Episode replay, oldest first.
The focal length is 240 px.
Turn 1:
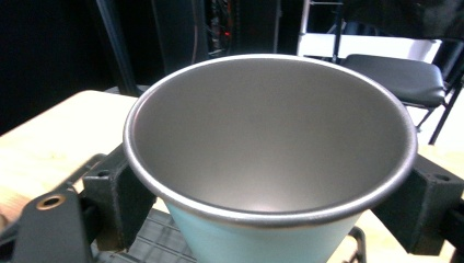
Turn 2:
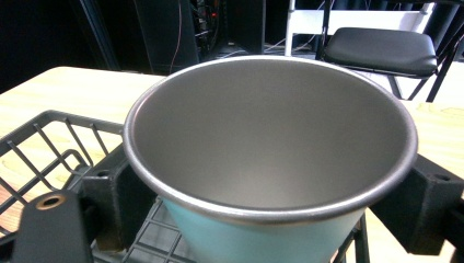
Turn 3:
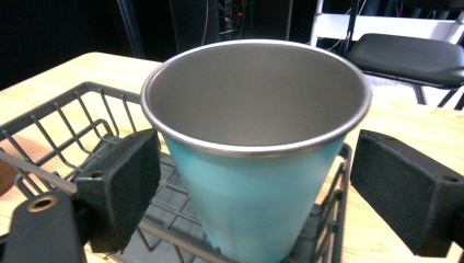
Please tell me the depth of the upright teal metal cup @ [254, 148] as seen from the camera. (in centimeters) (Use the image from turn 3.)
6 centimetres.
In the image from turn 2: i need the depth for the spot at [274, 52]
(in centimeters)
181 centimetres.
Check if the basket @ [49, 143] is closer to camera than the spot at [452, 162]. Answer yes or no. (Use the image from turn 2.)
Yes.
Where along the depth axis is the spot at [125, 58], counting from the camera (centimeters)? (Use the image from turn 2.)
143 centimetres.
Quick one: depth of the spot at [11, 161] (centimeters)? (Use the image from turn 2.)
29 centimetres.
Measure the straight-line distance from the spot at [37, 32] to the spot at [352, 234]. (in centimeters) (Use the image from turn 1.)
137 centimetres.
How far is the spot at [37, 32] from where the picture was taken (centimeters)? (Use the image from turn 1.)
104 centimetres.
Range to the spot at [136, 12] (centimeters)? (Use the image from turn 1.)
126 centimetres.
